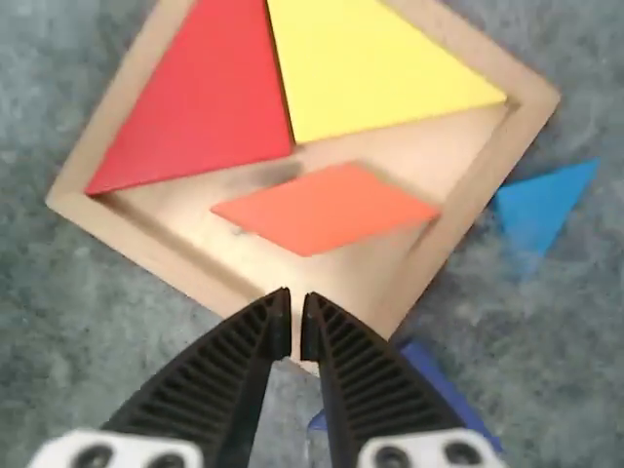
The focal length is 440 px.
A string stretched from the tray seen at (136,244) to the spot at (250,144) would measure 5.1 centimeters.
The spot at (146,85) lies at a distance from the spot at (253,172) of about 4.3 centimeters.
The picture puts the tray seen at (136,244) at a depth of 15.0 centimeters.
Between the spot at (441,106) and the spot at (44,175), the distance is 13.7 centimeters.
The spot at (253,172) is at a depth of 15.2 centimeters.
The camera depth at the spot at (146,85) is 14.1 centimeters.
